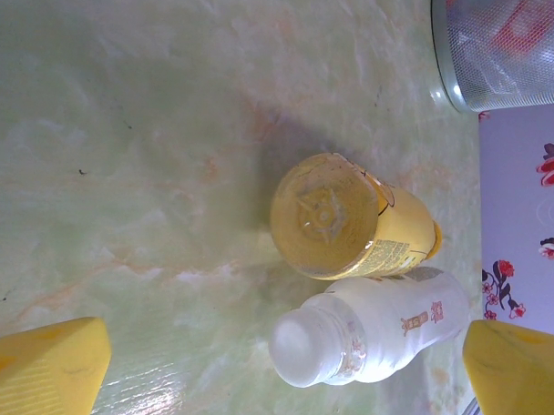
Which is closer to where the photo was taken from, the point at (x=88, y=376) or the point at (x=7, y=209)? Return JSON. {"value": "point at (x=88, y=376)"}
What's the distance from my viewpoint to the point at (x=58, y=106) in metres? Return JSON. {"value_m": 0.142}
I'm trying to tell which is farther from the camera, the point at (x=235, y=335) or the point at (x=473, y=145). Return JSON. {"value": "point at (x=473, y=145)"}
